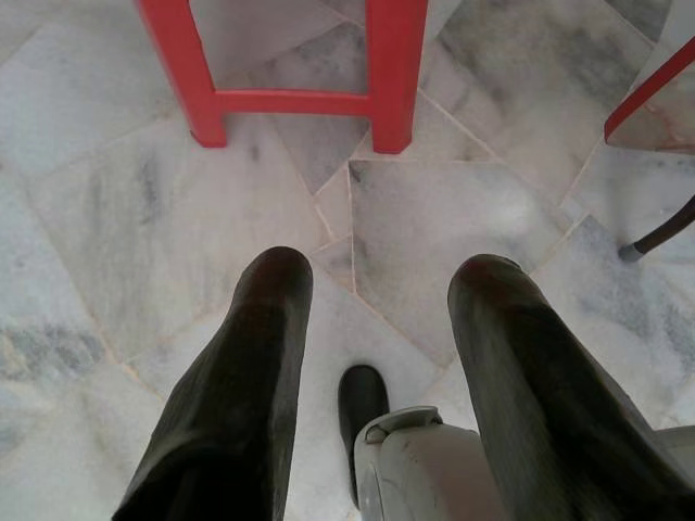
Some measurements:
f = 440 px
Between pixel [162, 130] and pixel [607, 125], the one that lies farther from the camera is pixel [162, 130].
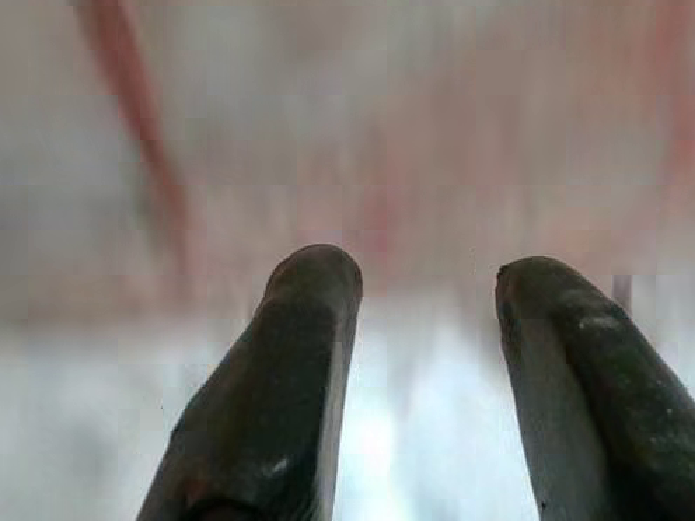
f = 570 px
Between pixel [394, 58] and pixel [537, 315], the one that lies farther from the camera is pixel [394, 58].
